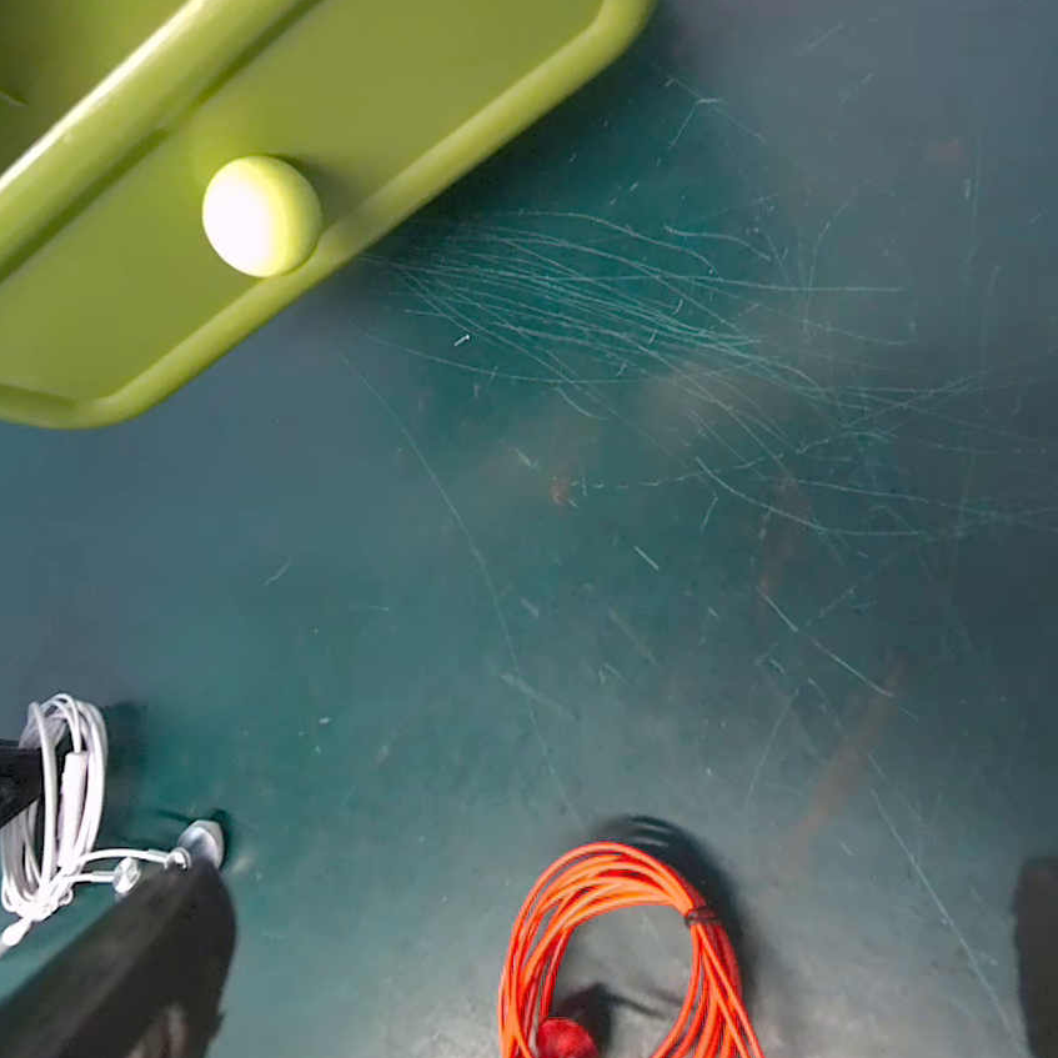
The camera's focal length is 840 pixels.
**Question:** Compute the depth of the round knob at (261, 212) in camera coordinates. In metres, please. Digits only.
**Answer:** 0.18

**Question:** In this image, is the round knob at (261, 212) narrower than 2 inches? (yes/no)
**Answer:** Yes.

